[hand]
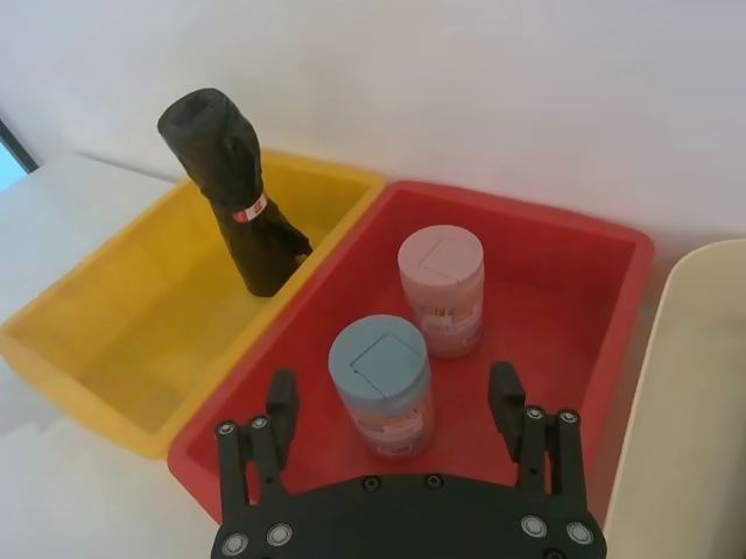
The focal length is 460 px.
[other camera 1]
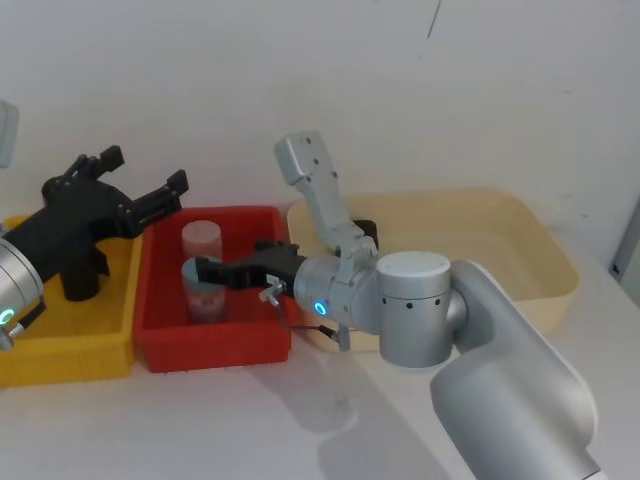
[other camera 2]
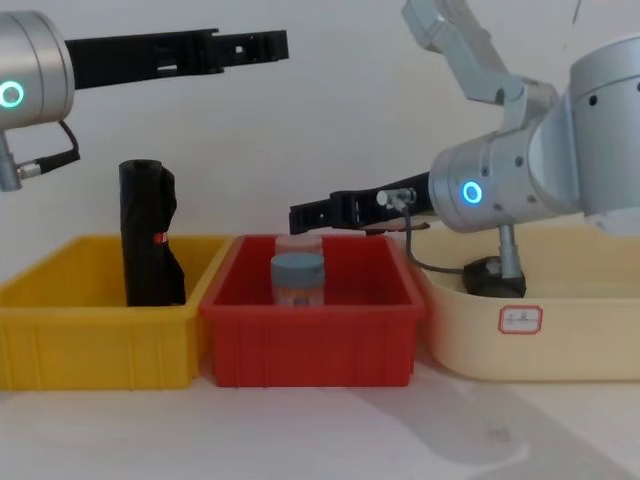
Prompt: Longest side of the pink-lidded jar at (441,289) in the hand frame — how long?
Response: 8.7 centimeters

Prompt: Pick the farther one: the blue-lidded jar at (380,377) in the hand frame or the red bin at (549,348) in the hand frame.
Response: The red bin

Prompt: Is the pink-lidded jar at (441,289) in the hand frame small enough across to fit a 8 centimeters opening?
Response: Yes

